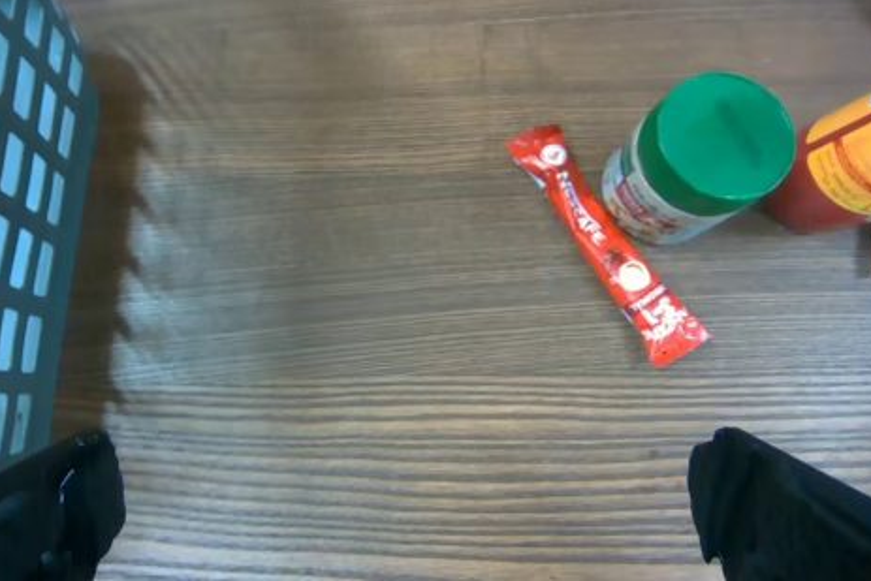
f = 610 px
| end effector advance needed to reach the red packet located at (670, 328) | 207mm |
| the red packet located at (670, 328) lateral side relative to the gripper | Right |
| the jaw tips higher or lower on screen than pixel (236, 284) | Lower |
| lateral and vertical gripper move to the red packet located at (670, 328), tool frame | Right 139mm and down 114mm |
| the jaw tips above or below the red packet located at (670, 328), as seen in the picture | Below |
